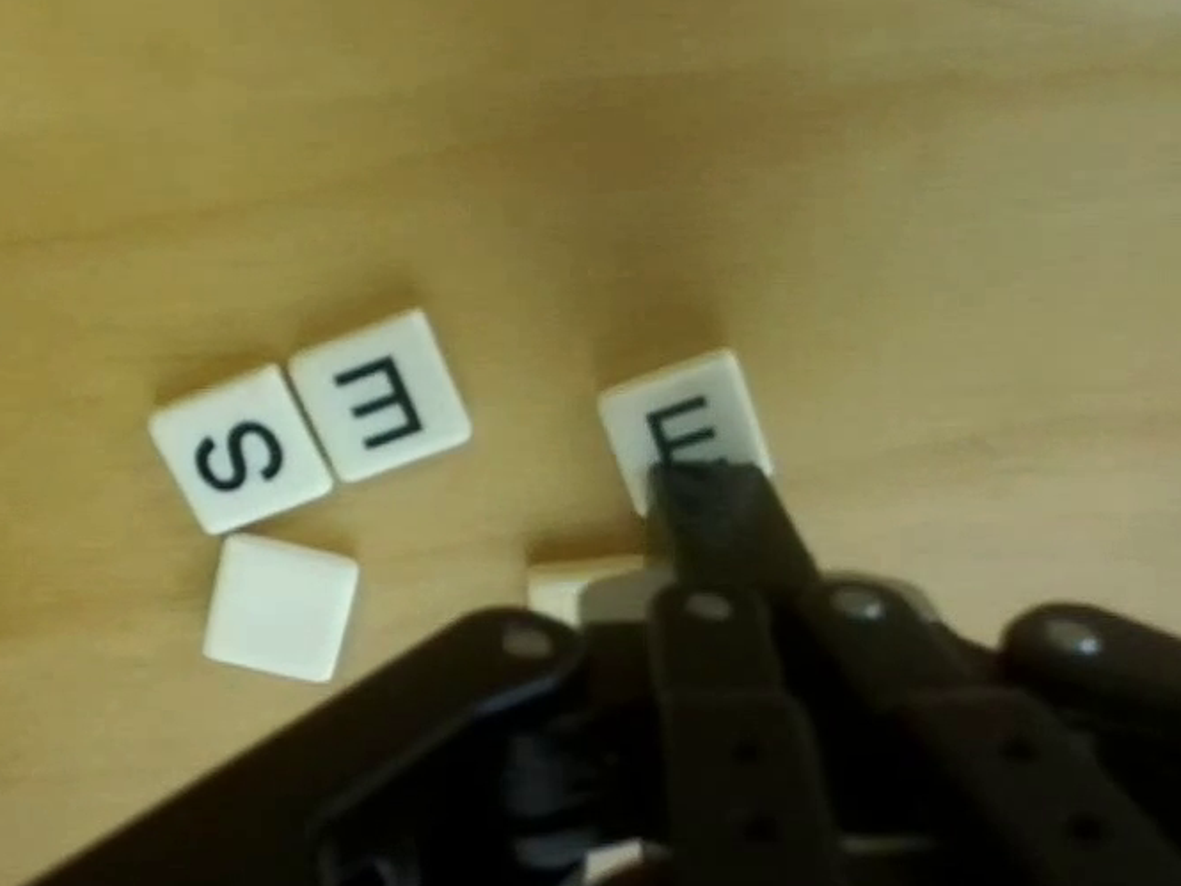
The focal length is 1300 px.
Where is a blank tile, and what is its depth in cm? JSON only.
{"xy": [283, 609], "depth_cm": 17.9}
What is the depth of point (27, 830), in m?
0.200
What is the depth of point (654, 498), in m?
0.165
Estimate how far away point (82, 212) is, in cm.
16.1
